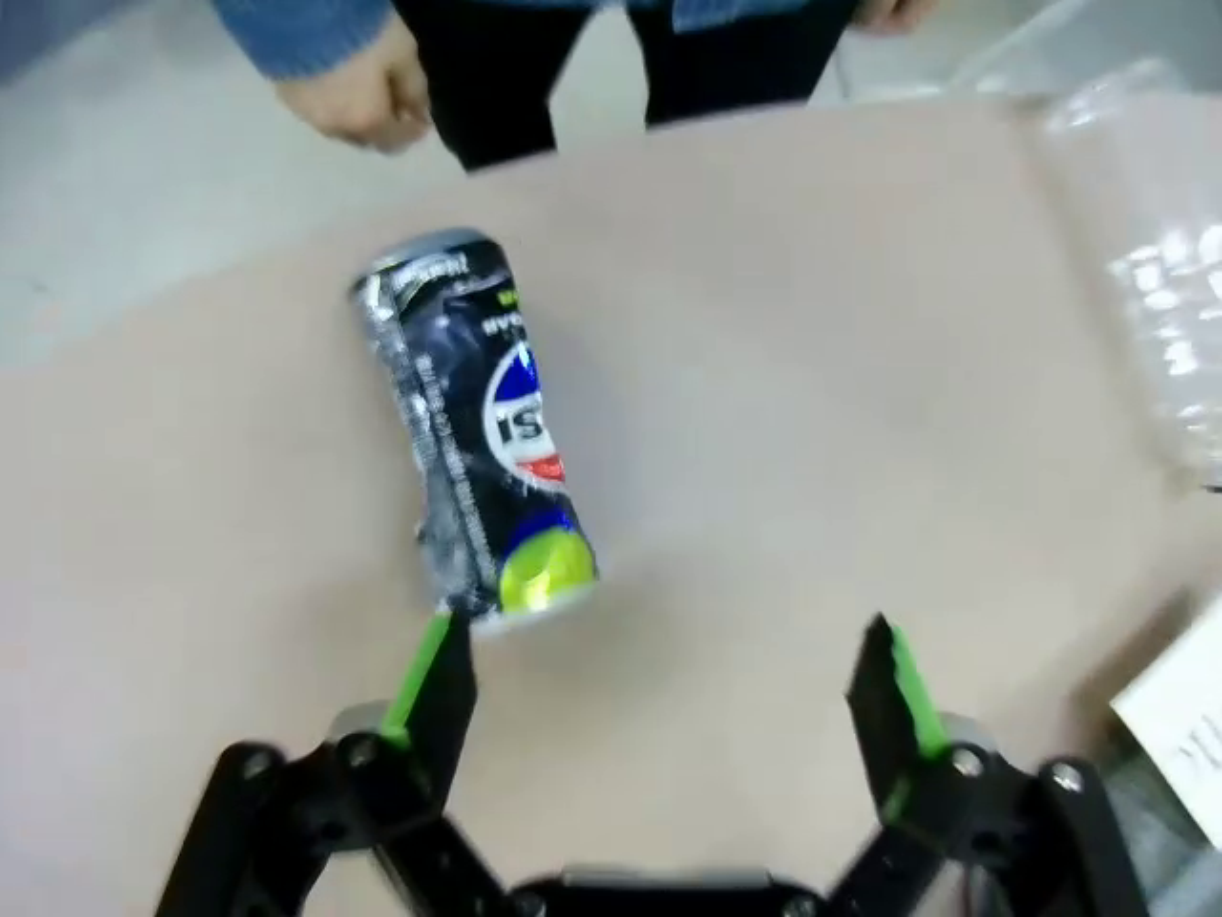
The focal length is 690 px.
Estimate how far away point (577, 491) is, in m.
0.241
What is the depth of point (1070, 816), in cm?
7.5
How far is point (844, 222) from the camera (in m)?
0.263
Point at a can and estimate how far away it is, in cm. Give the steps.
Position in the image: (506, 549)
Edge pixels: (416, 238), (527, 618)
Apparent span = √((527 - 416)² + (618 - 238)²) = 396 px
Physical span ≈ 11.3 cm
Depth = focal length × physical span / apparent span = 690 × 11.3 / 396 = 19.7 cm
